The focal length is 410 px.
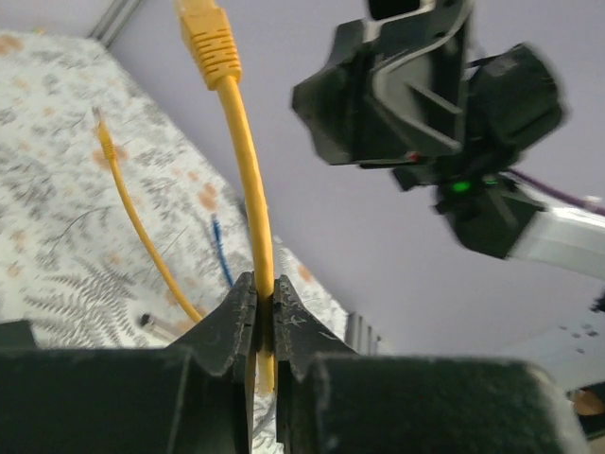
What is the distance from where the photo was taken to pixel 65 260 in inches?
14.93

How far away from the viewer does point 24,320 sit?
0.288 metres

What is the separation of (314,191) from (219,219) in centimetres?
20.2

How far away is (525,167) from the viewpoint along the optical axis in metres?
0.702

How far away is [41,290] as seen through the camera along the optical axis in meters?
0.340

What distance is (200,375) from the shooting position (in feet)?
0.128

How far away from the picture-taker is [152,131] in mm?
670

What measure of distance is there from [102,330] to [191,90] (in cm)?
51.9

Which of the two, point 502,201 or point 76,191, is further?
point 76,191

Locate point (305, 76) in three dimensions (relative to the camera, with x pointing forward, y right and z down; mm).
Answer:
(708, 4, -261)

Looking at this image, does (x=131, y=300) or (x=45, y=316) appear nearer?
(x=45, y=316)

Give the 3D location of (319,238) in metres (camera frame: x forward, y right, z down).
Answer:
(0.808, 0.031, 0.023)

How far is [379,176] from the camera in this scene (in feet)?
2.461

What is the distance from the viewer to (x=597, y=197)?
0.701 m

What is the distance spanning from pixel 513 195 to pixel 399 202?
0.413m

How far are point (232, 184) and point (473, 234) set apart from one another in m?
0.519

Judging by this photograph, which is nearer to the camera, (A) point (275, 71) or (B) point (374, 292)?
(A) point (275, 71)

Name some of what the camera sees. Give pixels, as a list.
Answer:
- cable (250,180)
